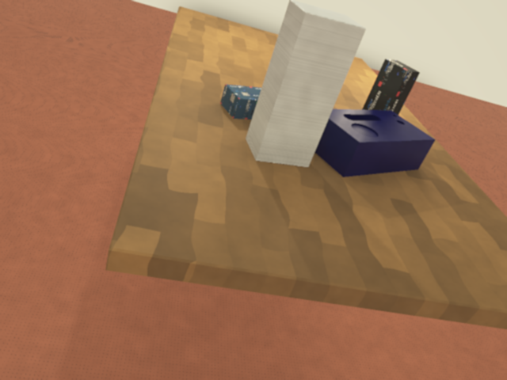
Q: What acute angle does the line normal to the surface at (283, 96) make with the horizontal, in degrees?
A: Approximately 0°.
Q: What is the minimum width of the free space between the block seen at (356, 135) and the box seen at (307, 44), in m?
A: Approximately 0.027 meters.
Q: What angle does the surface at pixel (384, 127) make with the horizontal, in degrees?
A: Approximately 0°.
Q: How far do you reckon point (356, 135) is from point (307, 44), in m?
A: Approximately 0.170 meters.
